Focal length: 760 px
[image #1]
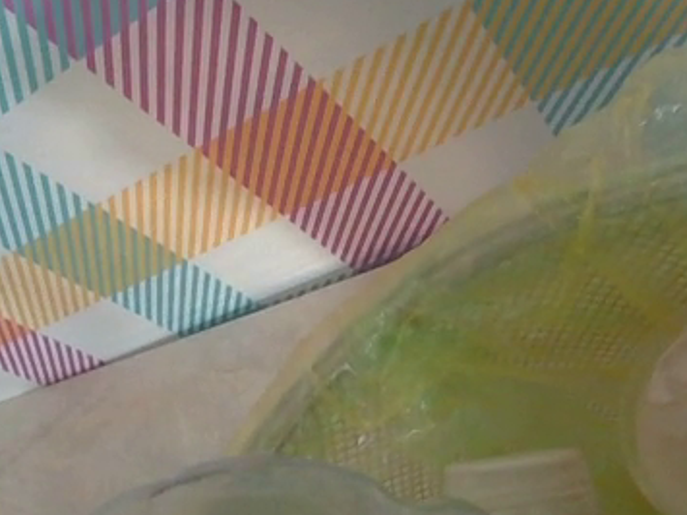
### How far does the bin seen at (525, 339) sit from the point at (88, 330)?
51.3 centimetres.

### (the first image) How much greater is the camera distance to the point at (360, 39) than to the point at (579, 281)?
21.2 centimetres.

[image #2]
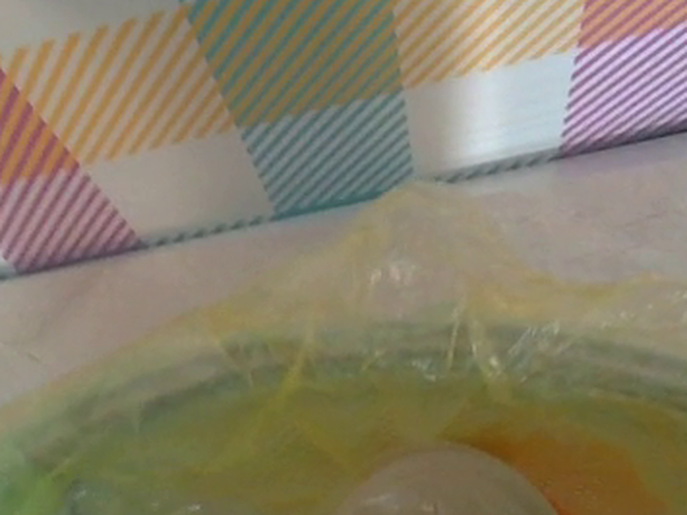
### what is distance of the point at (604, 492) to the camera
15.1 centimetres.

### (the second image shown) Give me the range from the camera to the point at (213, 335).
12.3 centimetres.

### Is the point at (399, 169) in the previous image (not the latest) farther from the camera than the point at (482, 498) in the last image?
Yep.

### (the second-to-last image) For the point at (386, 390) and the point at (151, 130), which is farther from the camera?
The point at (151, 130).

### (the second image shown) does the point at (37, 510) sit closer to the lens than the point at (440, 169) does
Yep.

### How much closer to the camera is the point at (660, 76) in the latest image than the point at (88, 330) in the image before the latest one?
21.2 centimetres.

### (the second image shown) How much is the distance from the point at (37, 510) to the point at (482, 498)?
8.2 centimetres.

